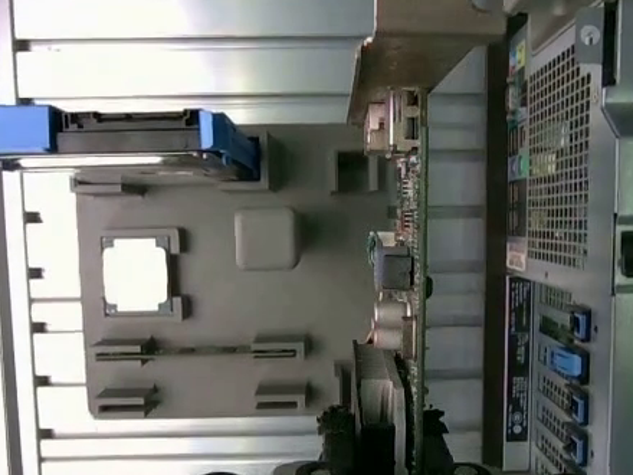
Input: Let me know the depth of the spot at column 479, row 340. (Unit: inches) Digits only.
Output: 15.9
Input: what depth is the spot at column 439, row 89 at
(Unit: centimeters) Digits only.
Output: 40.0
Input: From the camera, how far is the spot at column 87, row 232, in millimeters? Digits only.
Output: 409
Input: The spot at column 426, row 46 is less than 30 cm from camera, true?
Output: Yes.
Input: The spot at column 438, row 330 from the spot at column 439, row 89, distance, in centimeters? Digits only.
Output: 17.2
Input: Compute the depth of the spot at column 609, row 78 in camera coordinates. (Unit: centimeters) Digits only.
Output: 24.8
